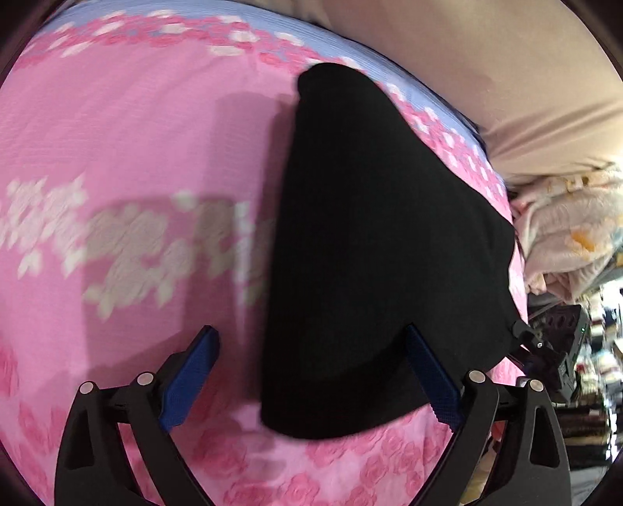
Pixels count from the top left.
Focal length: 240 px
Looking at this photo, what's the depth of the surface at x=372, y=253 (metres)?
Approx. 0.116 meters
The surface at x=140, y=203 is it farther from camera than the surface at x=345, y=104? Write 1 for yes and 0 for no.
0
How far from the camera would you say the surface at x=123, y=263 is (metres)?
Approx. 0.092 meters
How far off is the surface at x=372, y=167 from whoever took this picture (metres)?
Approx. 0.121 meters
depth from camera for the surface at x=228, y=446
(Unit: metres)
Approx. 0.093 meters
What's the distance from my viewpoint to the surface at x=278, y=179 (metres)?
Approx. 0.151 meters
